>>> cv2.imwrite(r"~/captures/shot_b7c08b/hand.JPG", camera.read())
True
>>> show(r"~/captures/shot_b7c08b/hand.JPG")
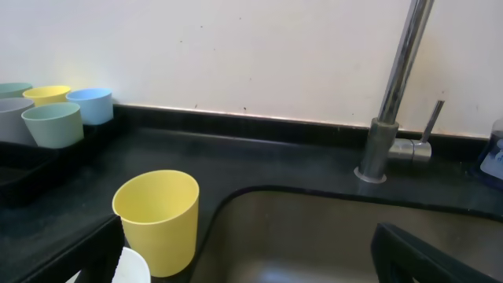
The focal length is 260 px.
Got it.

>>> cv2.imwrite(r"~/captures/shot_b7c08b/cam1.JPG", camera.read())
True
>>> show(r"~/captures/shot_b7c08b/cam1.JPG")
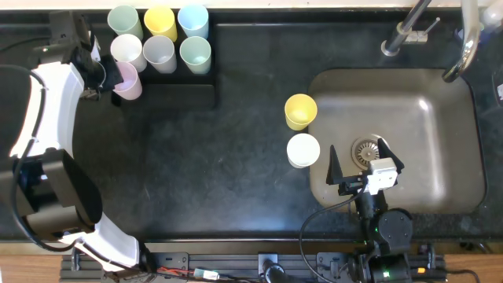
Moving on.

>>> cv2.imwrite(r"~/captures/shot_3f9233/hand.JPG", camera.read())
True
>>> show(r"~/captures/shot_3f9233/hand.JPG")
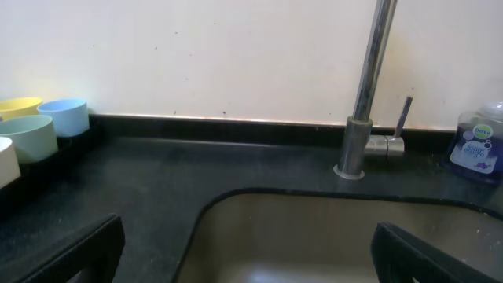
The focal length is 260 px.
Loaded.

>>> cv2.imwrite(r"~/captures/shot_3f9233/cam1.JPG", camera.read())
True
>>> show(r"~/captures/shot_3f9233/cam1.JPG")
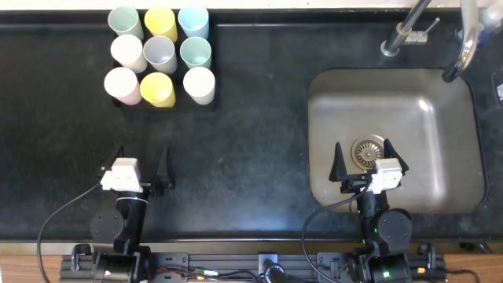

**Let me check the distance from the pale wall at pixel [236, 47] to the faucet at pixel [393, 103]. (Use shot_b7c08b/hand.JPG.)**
26.8 centimetres

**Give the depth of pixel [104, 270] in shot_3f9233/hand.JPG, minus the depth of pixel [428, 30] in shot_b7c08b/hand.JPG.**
-31.5 centimetres

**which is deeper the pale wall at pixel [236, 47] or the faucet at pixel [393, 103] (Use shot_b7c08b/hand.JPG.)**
The pale wall

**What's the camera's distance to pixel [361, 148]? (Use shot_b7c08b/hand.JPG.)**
48.7 centimetres

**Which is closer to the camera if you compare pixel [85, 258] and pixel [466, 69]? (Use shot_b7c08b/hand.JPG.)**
Pixel [85, 258]

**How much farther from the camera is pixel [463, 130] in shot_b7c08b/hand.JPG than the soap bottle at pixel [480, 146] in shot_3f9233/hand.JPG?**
6.1 centimetres

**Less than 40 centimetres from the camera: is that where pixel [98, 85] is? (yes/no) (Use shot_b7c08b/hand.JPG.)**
No

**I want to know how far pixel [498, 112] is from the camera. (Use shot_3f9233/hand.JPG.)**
38.3 centimetres

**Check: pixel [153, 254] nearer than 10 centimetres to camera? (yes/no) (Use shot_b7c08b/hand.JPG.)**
No

